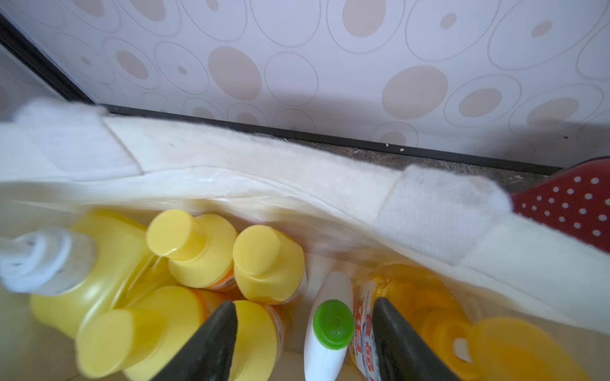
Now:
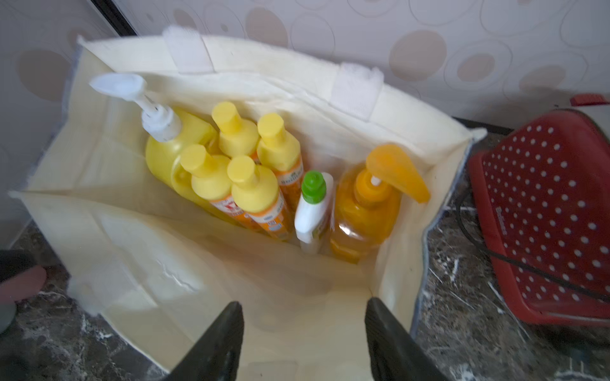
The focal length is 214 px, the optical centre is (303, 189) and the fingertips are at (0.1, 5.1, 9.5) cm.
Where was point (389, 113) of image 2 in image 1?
[509, 259]
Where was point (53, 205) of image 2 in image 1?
out of view
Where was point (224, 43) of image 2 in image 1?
[153, 131]
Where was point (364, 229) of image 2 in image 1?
out of view
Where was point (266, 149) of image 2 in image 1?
[254, 281]
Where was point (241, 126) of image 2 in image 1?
[204, 241]
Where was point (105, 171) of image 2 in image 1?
out of view
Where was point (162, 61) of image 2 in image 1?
[31, 163]
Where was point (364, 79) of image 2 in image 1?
[464, 202]
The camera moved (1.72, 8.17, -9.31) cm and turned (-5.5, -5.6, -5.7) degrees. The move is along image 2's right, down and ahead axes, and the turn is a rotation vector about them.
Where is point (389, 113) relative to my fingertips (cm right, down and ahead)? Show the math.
Same point in image 1: (509, 259)
Lens distortion: small
Without the rotation = (509, 259) rotated by (5.5, 5.6, 5.7) degrees = (538, 265)
Shift in y = 265 − 113 = 152 px
Pixels from centre = 265 − 189 = 76 px
Depth = (focal length × move down − pixels from centre × move ahead) / shift = (214 × 8.17 − 76 × (-9.31)) / 152 = (1748.38 − (-707.56)) / 152 = 2455.94 / 152 = 16.2 cm
Right of the camera ≈ 6.5 cm
Down from the camera ≈ -5.4 cm
From the fingertips = (right, down, depth) − fingertips = (6.5, -5.4, 16.2) − (0.1, 5.1, 9.5) = (6.4, -10.5, 6.7) cm
Between the fingers? no
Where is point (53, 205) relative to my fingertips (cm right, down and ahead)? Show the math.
Same point in image 1: out of view, so can't triangulate
Depth ≈ 17.6 cm
Right of the camera = (x − centre x) × depth / focal length = (53 − 303) × 17.6 / 214 = -20.6 cm
Down from the camera = (y − centre y) × depth / focal length = (205 − 189) × 17.6 / 214 = 1.3 cm
From the fingertips = (right, down, depth) − fingertips = (-20.6, 1.3, 17.6) − (0.1, 5.1, 9.5) = (-20.7, -3.8, 8.1) cm
Between the fingers? no
